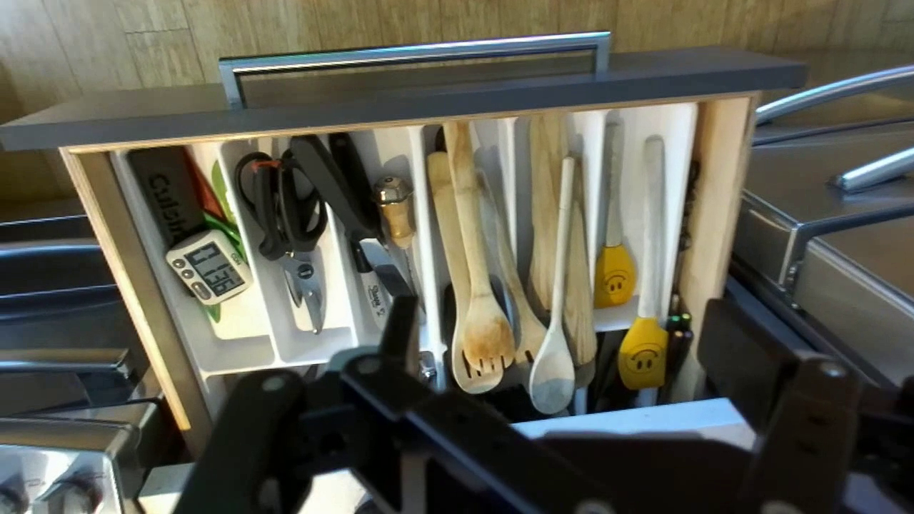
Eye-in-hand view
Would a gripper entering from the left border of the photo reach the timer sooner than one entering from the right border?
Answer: yes
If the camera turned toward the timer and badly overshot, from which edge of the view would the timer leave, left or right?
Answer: right
